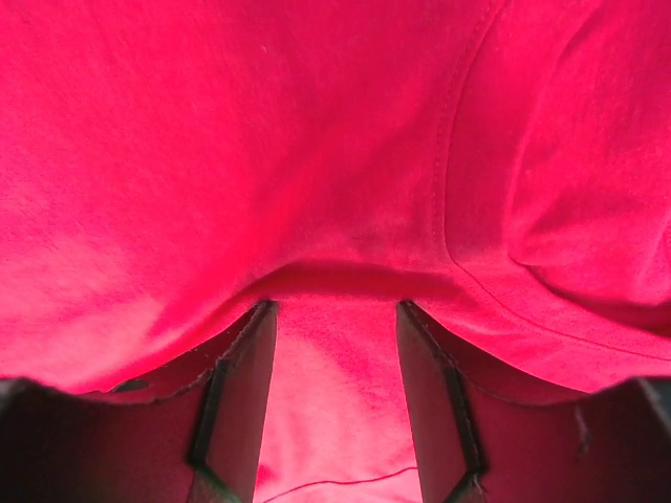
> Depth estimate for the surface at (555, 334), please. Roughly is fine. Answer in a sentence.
From the viewpoint of this photo, the surface at (555, 334) is 16 cm away.
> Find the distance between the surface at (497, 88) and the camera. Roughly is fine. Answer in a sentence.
The range from the camera to the surface at (497, 88) is 11 cm.
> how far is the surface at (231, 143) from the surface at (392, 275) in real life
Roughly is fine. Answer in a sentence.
The estimated distance from the surface at (231, 143) to the surface at (392, 275) is 7 cm.
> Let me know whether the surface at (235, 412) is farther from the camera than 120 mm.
no
